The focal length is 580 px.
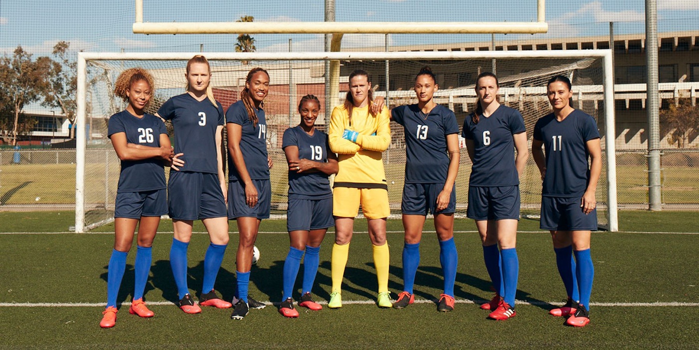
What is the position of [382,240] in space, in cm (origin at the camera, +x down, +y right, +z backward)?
(55, 28, -489)

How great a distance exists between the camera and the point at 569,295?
467cm

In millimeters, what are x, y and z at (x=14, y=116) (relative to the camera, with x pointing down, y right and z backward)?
(-5498, -31469, -54812)

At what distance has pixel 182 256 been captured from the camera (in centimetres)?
475

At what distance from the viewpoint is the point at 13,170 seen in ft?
98.1

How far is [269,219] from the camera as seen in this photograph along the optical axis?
1139 cm

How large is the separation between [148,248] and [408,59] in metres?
4.93

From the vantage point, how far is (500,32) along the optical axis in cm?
764

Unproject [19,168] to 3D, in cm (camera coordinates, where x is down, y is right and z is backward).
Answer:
(-36, -1870, -3303)

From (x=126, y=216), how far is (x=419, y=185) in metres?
2.34

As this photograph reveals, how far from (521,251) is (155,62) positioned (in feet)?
20.7

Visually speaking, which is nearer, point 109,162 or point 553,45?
point 109,162

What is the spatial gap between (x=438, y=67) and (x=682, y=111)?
29.7 m

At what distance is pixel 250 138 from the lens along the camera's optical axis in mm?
4750

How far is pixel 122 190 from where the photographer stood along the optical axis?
4.43 meters

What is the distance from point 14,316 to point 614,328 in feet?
14.8

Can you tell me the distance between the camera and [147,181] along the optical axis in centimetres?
448

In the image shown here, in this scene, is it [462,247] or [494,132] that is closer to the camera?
[494,132]

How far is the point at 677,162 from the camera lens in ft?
110

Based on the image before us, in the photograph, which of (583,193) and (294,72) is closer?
(583,193)

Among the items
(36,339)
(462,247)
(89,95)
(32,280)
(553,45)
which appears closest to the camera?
(36,339)

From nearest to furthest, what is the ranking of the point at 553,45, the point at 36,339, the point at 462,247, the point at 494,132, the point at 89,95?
the point at 36,339
the point at 494,132
the point at 462,247
the point at 89,95
the point at 553,45

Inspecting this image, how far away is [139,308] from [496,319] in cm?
275
